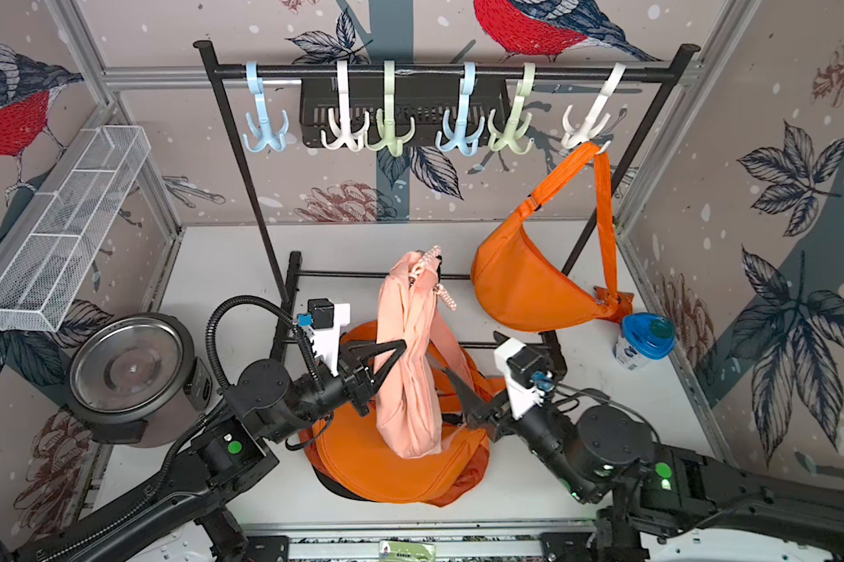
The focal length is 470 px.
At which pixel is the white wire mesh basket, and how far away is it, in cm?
(76, 212), 82.6 cm
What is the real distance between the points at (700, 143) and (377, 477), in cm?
95.3
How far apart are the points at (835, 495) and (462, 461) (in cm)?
44.5
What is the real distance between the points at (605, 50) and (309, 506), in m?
1.03
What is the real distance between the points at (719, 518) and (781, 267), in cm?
48.9
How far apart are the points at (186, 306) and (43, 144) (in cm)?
42.7
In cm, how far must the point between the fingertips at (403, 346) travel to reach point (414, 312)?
4.9
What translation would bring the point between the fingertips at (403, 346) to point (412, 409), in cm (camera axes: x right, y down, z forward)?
1.0, 8.1, -1.2
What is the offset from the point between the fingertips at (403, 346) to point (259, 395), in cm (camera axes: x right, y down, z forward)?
-16.3, 2.8, -13.4
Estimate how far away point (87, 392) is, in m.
0.75
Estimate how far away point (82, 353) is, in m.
0.80
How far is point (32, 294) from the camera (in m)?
0.71
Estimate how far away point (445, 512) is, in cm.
77.8
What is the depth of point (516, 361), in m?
0.49
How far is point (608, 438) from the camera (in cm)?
44.3
